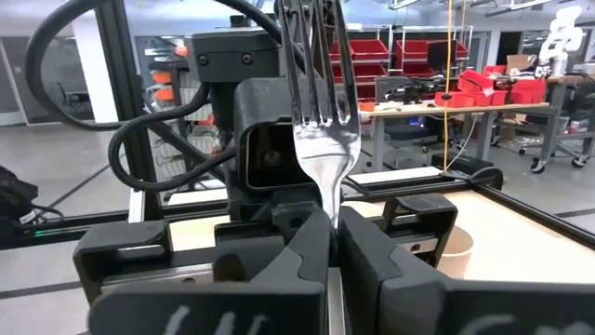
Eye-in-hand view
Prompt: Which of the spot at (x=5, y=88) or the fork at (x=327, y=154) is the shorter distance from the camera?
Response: the fork at (x=327, y=154)

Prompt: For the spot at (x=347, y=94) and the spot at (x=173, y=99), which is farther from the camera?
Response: the spot at (x=173, y=99)

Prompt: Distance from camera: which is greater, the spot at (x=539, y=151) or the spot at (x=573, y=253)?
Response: the spot at (x=539, y=151)

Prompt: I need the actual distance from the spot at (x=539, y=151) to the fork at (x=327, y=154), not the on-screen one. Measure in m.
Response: 3.89 m

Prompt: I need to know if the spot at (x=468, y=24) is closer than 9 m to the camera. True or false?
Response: true

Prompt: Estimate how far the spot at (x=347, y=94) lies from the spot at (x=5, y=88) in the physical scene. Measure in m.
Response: 5.17 m

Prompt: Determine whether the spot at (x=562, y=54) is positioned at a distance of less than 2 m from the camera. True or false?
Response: false

